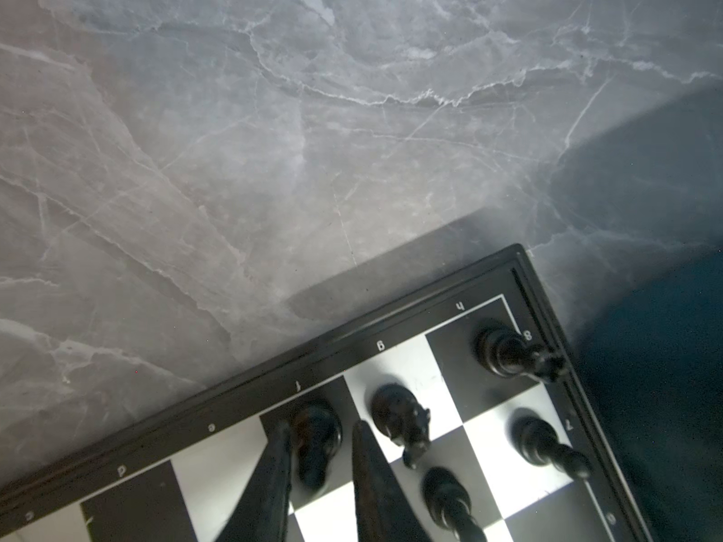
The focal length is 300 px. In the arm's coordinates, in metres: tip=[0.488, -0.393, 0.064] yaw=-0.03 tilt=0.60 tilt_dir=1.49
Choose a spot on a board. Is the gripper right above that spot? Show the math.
Board: at (154, 484)
Spot straight below the gripper: (320, 428)
Offset right in the image ≈ -0.061 m
Offset up in the image ≈ -0.023 m
Image right, in the arm's axes = (cos(yaw), sin(yaw)) = (cos(-0.03), sin(-0.03)) = (1.000, -0.030)
Image up, in the arm's axes = (-sin(yaw), cos(yaw)) = (0.030, 1.000)
Move = offset right * image right + offset up * image up = -0.061 * (1.000, -0.030) + (-0.023) * (0.030, 1.000) = (-0.062, -0.021) m
New position = tip + move = (0.488, -0.393) + (-0.062, -0.021) = (0.426, -0.414) m
Distance to move = sqrt((-0.062)^2 + (-0.021)^2) = 0.065 m
Lined up (within 0.02 m)? 0.065 >= 0.02, so no
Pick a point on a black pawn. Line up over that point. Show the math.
Black pawn: at (539, 446)
Spot straight below the gripper: (320, 428)
Offset right in the image ≈ 0.079 m
Offset up in the image ≈ -0.009 m
Image right, in the arm's axes = (cos(yaw), sin(yaw)) = (cos(-0.03), sin(-0.03)) = (1.000, -0.030)
Image up, in the arm's axes = (-sin(yaw), cos(yaw)) = (0.030, 1.000)
Move = offset right * image right + offset up * image up = 0.079 * (1.000, -0.030) + (-0.009) * (0.030, 1.000) = (0.079, -0.011) m
New position = tip + move = (0.488, -0.393) + (0.079, -0.011) = (0.567, -0.404) m
Distance to move = sqrt(0.079^2 + (-0.011)^2) = 0.080 m
Lined up before the move (within 0.02 m)? 0.080 >= 0.02, so no
